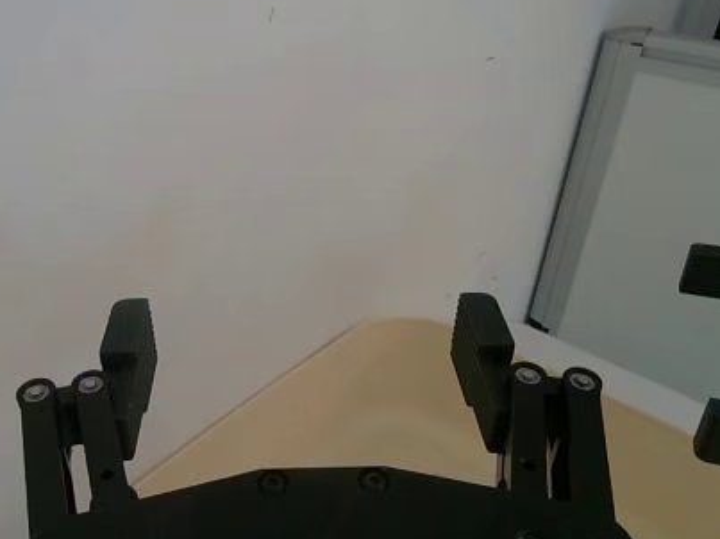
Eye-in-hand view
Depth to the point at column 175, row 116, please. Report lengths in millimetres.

It's about 266 millimetres away.

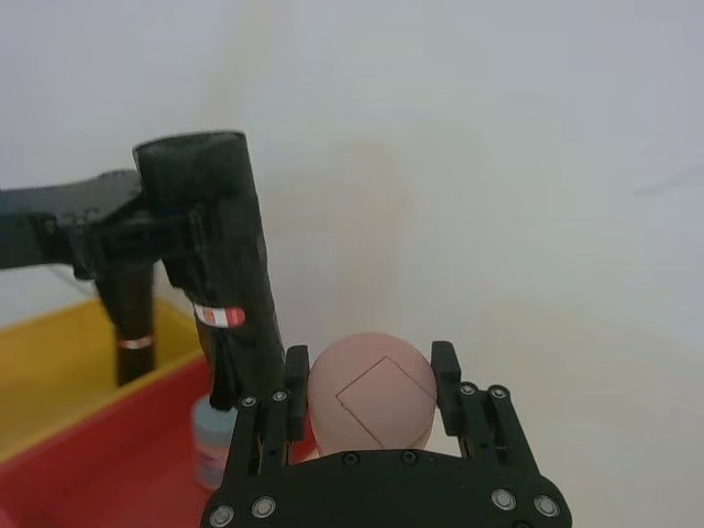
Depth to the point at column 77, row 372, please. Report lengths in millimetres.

It's about 492 millimetres away.

